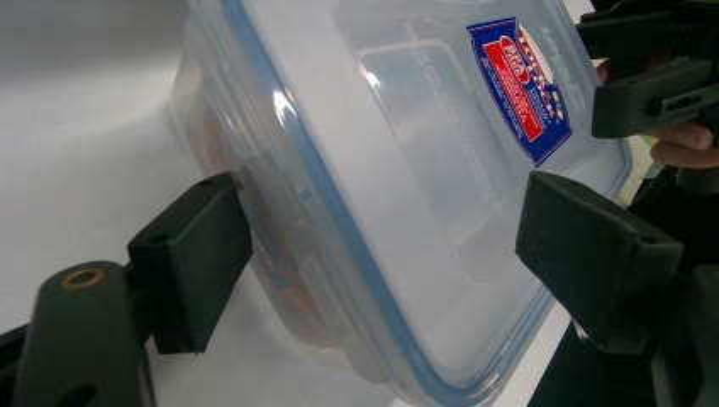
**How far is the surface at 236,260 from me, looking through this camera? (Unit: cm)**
8.8

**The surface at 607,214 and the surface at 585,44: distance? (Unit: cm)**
19.3

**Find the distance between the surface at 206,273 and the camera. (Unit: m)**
0.072

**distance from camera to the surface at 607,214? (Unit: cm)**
7.2

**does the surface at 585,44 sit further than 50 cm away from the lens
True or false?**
False.

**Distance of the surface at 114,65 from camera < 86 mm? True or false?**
False.

